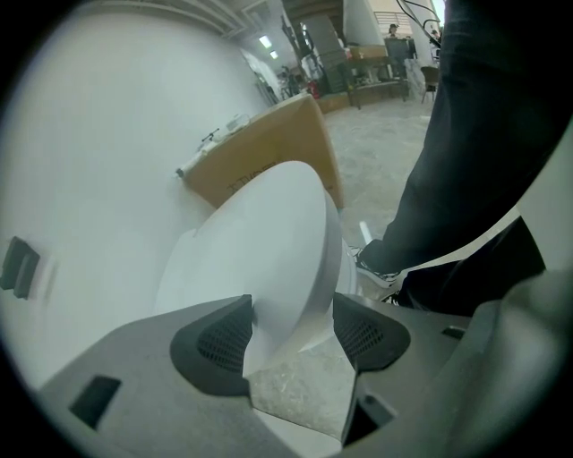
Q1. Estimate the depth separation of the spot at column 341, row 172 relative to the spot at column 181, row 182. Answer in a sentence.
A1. In this image, the spot at column 341, row 172 is behind the spot at column 181, row 182 by roughly 0.39 metres.

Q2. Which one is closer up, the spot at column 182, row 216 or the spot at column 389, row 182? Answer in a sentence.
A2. Checking the spot at column 182, row 216 against the spot at column 389, row 182, the one with less depth is the spot at column 182, row 216.

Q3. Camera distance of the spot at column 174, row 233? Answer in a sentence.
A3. The spot at column 174, row 233 is at a depth of 0.58 metres.

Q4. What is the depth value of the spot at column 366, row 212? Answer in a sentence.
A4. Seen from the camera, the spot at column 366, row 212 lies at a depth of 0.76 metres.

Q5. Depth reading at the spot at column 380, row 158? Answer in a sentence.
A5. The estimated depth of the spot at column 380, row 158 from the camera is 0.94 metres.

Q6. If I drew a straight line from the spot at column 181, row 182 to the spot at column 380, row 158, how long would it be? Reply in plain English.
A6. Straight-line distance, the spot at column 181, row 182 to the spot at column 380, row 158: 1.47 metres.

